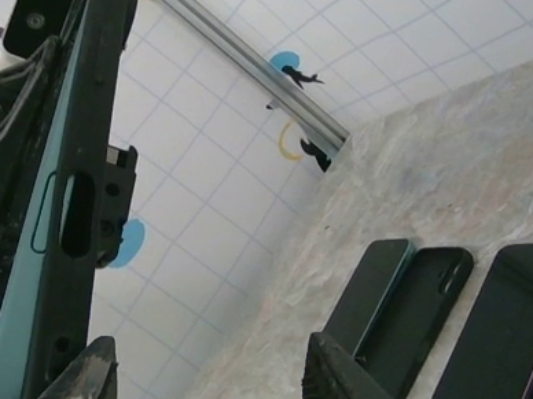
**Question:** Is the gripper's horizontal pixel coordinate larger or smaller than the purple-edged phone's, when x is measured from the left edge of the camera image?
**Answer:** smaller

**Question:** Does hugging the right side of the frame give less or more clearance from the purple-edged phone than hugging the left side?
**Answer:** less

